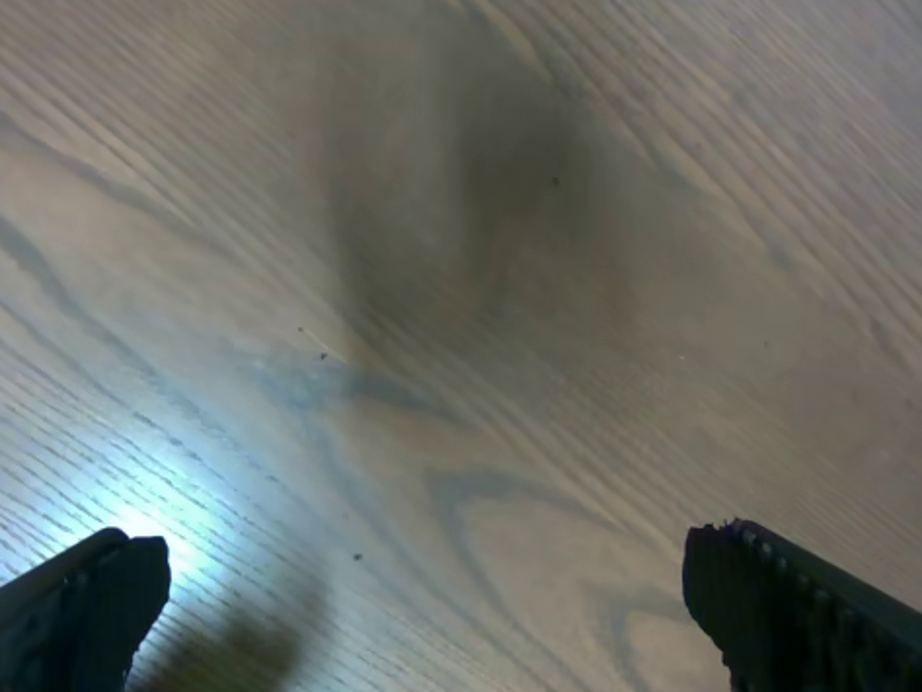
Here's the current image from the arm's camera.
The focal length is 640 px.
Along the direction of approach, how far does the bright glare at (188, 546) lie ahead of the tips?

15.0 cm

Would you need to slide right to line up with the bright glare at (188, 546)? True or false?

false

